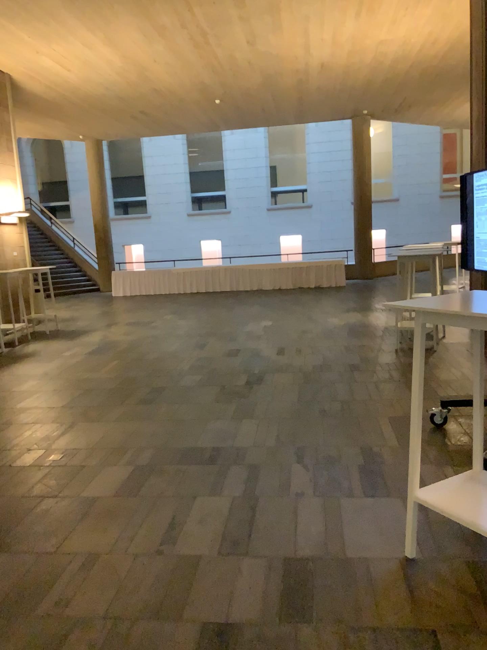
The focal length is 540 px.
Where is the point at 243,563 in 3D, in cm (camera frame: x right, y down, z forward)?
(1, 113, 249)

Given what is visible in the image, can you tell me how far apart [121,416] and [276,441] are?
1.47 m

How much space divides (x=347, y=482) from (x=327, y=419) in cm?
116

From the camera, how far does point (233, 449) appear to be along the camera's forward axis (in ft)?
12.7

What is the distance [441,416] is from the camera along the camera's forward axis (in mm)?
4020

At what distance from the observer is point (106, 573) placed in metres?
2.48

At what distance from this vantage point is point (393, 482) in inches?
125

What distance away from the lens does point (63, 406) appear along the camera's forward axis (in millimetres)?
4961

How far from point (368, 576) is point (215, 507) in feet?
3.21

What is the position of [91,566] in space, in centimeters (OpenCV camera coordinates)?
(-71, 117, 255)

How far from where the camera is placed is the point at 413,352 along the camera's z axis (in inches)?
88.0

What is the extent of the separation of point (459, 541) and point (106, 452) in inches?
96.0

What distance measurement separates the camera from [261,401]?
4938mm

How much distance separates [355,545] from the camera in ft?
8.45

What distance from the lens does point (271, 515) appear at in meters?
2.91

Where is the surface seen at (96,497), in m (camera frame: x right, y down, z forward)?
(-0.87, 1.08, 3.22)

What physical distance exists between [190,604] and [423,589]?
38.3 inches

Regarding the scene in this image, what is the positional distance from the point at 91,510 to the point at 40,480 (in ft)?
2.07
